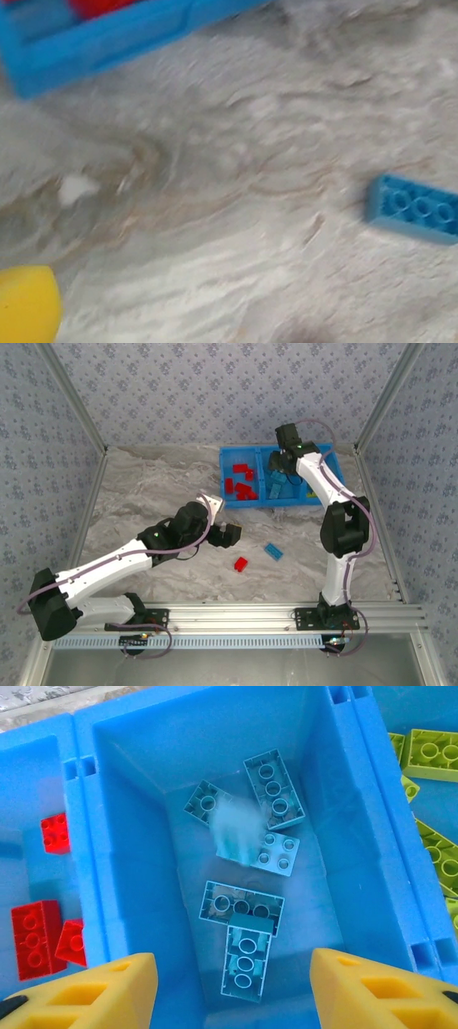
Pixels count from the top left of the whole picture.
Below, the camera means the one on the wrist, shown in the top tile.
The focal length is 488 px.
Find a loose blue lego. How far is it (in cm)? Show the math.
Position in the image: (416, 208)
Endpoints: (410, 234), (423, 184)
Size in the image = sqrt((423 - 410)^2 + (234 - 184)^2) = 52 px
Real size ≈ 3.5 cm
Distance from the camera = focal length * real size / size in the image = 488 * 3.5 / 52 = 32.8 cm
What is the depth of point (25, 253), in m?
0.263
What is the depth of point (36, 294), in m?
0.087
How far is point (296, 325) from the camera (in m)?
0.287
